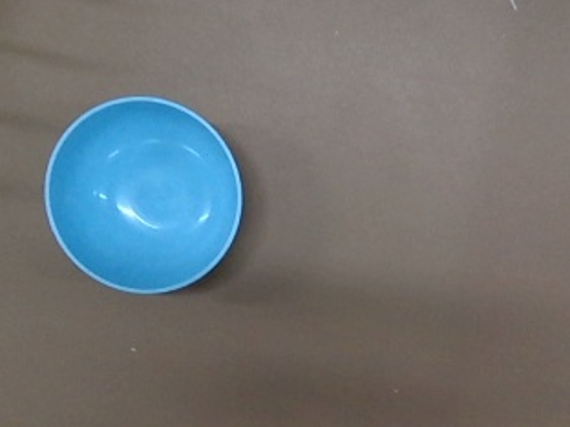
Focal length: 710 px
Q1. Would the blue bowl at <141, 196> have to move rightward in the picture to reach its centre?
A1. Yes.

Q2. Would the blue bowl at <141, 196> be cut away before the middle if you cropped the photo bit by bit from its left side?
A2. Yes.

